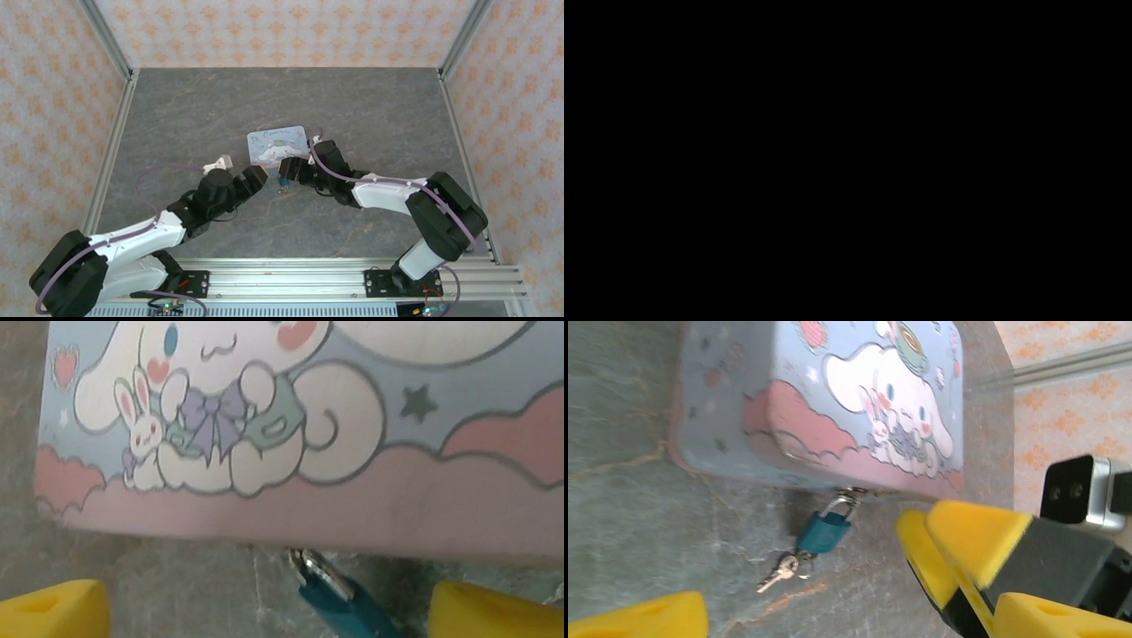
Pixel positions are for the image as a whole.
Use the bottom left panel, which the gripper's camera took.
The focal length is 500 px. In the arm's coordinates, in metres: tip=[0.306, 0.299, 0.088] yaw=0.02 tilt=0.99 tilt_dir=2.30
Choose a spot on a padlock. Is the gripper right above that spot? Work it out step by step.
Padlock: at (358, 619)
Going straight down, the gripper lands at: (442, 580)
Offset right in the image ≈ -0.009 m
Offset up in the image ≈ -0.008 m
Image right, in the arm's axes = (cos(yaw), sin(yaw)) = (cos(0.02), sin(0.02)) = (1.000, 0.020)
Image up, in the arm's axes = (-sin(yaw), cos(yaw)) = (-0.020, 1.000)
Move = offset right · image right + offset up · image up = -0.009 · (1.000, 0.020) + (-0.008) · (-0.020, 1.000) = (-0.009, -0.008) m
Target = tip + move = (0.306, 0.299) + (-0.009, -0.008) = (0.297, 0.291) m
Distance to move = √((-0.009)² + (-0.008)²) = 0.012 m
Lined up (within 0.02 m)? 0.012 < 0.02, so yes
